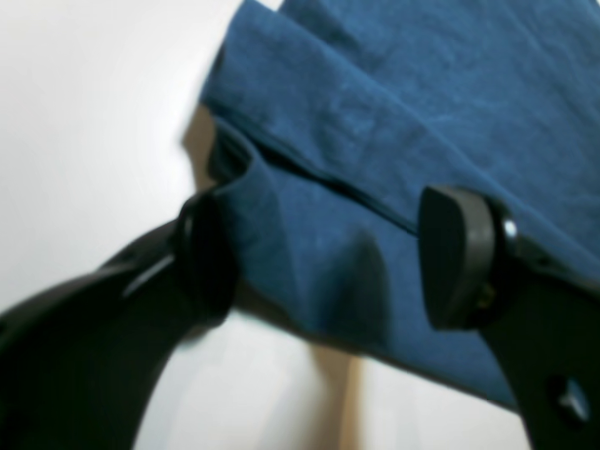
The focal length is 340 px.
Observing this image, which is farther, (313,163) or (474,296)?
(313,163)

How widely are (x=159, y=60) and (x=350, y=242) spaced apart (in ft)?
0.317

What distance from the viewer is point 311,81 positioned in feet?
0.419

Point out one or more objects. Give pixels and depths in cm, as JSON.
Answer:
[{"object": "t-shirt", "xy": [458, 113], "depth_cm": 17.1}]

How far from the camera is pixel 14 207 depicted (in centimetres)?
10.5

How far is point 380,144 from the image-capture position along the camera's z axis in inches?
5.41

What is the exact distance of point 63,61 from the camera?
0.114 metres

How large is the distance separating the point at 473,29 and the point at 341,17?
9.6 cm

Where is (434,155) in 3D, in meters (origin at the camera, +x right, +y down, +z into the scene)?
(0.054, -0.028, 0.131)

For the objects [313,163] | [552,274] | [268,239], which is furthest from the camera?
[313,163]

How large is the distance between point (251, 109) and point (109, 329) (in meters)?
0.082

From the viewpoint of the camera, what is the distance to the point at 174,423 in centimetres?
11.4

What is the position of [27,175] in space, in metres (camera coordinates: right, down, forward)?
(-0.080, -0.015, 0.107)

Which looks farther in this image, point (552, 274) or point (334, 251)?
point (334, 251)

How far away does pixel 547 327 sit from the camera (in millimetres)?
64

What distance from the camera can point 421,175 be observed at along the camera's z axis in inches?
5.16

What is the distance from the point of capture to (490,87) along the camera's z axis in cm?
18.5

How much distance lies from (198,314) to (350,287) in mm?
65
